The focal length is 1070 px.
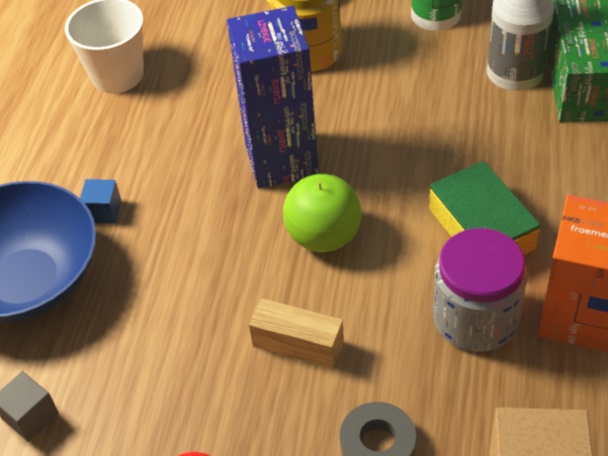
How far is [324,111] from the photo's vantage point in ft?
4.06

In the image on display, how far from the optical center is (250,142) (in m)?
1.12

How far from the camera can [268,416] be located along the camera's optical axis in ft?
3.25

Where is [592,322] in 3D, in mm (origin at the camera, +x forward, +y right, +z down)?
(983, 263, 86)

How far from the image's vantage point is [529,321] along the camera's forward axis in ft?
3.41

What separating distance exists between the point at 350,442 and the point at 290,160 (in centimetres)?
33.3

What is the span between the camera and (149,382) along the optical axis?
1021 mm

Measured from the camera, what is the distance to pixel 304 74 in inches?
41.62

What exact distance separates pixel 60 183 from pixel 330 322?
1.235 ft

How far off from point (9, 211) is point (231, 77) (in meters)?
0.32

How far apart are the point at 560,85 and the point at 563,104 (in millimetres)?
23

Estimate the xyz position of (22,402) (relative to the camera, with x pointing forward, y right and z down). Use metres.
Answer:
(0.971, -0.256, 0.159)

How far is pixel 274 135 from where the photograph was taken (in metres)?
1.11

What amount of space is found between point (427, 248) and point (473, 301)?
0.493 feet

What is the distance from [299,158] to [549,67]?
0.33m

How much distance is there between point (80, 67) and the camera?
1313 millimetres

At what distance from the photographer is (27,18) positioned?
138.1 cm

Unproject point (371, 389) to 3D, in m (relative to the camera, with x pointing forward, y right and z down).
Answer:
(1.002, 0.063, 0.150)
